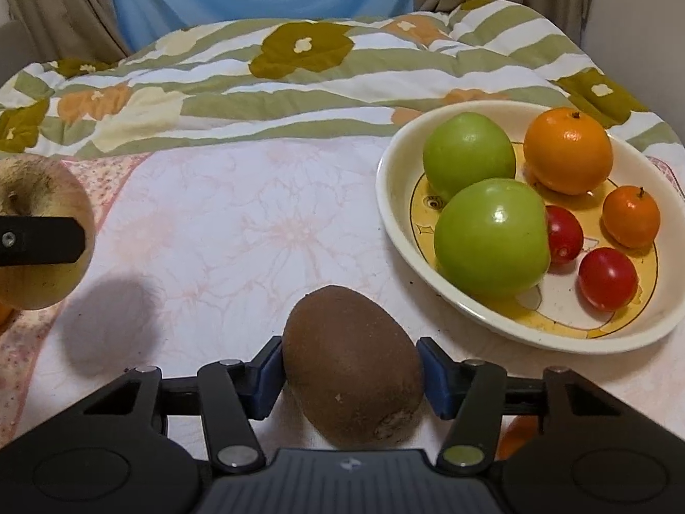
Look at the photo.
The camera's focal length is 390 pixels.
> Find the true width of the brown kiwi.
0.043m.
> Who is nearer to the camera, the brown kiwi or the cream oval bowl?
The brown kiwi.
